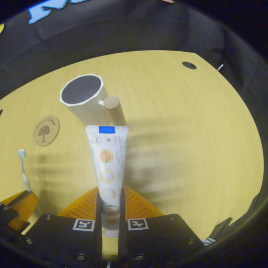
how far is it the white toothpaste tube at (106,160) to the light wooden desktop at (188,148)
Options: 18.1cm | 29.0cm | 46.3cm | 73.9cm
18.1cm
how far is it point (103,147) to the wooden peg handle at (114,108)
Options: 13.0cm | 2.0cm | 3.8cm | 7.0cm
7.0cm
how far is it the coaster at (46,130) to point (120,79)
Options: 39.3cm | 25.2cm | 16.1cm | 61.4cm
25.2cm
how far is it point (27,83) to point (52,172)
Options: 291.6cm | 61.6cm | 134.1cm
61.6cm
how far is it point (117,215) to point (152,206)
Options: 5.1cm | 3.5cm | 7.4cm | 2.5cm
5.1cm
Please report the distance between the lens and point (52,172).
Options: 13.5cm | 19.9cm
19.9cm
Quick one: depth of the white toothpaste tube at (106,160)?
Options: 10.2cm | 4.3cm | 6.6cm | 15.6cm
10.2cm
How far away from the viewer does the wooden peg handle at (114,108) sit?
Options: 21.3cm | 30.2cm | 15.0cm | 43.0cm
15.0cm
